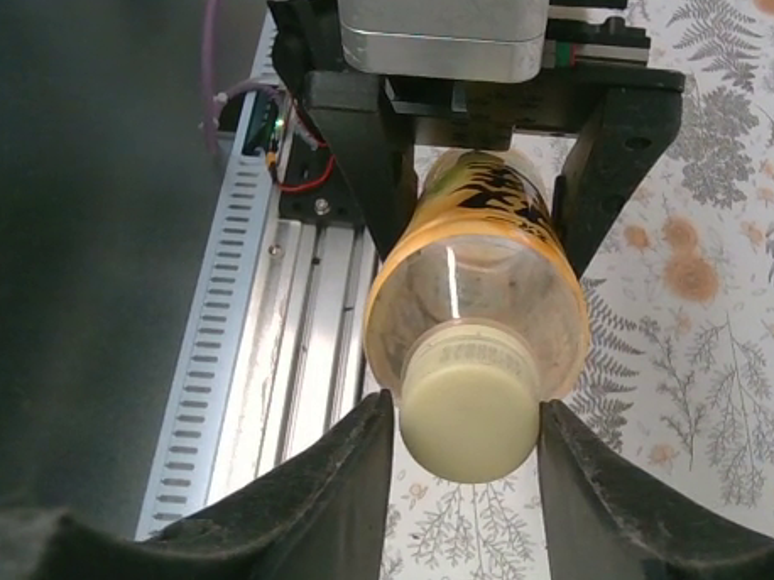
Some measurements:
At a 0.014 meters opening, is the pale yellowish cap seen at (470, 393) narrow enough for the gripper fingers?
Answer: No
Camera directions only: what left/right, up/down and forward/back move takes the yellow bottle seen at (477, 313) to the pale yellowish cap seen at (470, 393)? (in m)
Answer: 0.002 meters to the left; 0.017 meters down; 0.019 meters back
